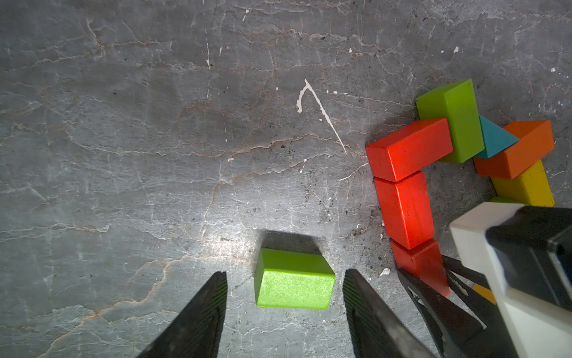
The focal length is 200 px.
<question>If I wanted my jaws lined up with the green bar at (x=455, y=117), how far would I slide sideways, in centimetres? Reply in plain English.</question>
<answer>The side offset from the fingertips to the green bar at (x=455, y=117) works out to 14.1 cm right.</answer>
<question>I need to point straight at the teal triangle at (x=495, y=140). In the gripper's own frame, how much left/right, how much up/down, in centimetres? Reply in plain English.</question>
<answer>The sideways and vertical offset from the gripper's axis to the teal triangle at (x=495, y=140) is 18.7 cm right and 3.2 cm up.</answer>
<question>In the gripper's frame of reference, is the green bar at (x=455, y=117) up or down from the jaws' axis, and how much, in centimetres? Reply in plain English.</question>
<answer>The up/down offset of the green bar at (x=455, y=117) from the tool axis, in the gripper's own frame, is 5.2 cm up.</answer>
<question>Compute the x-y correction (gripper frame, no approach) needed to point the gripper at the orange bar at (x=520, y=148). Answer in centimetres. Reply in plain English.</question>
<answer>To center the orange bar at (x=520, y=148) on the tool axis, the gripper moves 22.0 cm right and 2.3 cm up.</answer>
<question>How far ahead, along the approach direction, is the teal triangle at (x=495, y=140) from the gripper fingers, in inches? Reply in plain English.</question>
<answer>For the fingertips to be even with the teal triangle at (x=495, y=140), the arm must advance 4.3 in.</answer>
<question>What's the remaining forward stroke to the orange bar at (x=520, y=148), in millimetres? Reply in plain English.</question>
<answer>In the gripper's forward direction, the gap from the tips to the orange bar at (x=520, y=148) measures 114 mm.</answer>
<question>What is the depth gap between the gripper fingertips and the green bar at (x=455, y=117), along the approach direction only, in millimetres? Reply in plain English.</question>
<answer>The forward distance from the fingertips along the gripper's pointing direction to the green bar at (x=455, y=117) is 105 mm.</answer>
